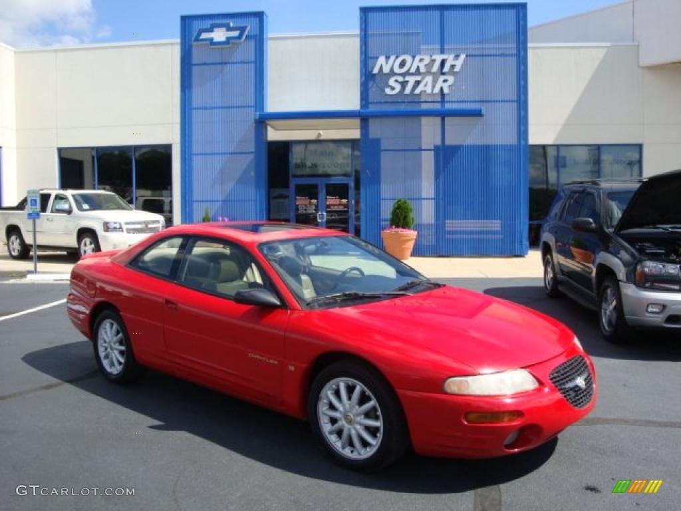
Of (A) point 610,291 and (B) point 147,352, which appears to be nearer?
(B) point 147,352

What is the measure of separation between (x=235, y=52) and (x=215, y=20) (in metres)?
1.12

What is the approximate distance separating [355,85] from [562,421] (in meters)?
17.4

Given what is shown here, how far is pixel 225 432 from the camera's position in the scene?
4.48m

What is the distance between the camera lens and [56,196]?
628 inches

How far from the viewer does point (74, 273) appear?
604 centimetres

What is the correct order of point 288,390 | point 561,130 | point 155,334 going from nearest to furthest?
point 288,390 < point 155,334 < point 561,130

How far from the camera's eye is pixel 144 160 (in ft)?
68.8

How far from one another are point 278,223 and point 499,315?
220 cm

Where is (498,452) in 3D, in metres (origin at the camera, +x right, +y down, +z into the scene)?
(0.86, 1.07, 3.47)

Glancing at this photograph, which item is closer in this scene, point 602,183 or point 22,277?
point 602,183

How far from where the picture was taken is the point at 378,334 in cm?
379

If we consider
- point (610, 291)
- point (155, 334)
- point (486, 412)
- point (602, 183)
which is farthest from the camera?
point (602, 183)

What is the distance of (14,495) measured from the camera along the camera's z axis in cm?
357

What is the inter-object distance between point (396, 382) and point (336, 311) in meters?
0.73

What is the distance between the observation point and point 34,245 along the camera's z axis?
1372 centimetres

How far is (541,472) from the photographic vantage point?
3824 mm

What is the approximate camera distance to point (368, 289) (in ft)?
15.4

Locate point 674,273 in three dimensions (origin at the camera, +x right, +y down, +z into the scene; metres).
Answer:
(3.34, 0.18, 6.40)

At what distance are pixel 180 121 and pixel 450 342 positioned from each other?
16.5m

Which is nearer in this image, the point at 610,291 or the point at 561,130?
the point at 610,291

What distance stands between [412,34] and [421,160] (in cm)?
350

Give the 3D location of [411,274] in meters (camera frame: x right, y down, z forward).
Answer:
(0.58, 0.16, 5.27)
